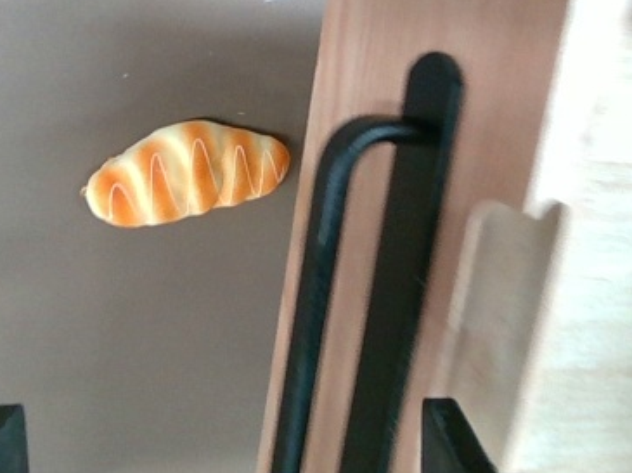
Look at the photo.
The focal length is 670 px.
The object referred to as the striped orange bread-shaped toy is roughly 5.5 inches long.
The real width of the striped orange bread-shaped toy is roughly 2.3 inches.
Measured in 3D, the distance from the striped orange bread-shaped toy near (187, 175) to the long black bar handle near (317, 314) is 8.8 inches.
